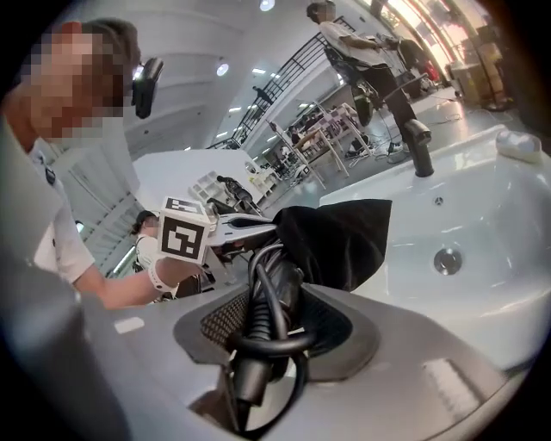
The Euclidean distance from the surface at <254, 238> to the surface at <379, 142> measures 2.293 meters.
From the viewpoint of this photo, the surface at <170, 160> is 2.990 meters away.
The range from the camera to the surface at <204, 151> is 3.807 meters.
From the viewpoint of this photo, the surface at <198, 262> is 0.155 meters away.
The surface at <379, 142> lies at roughly 1.424 meters from the camera.
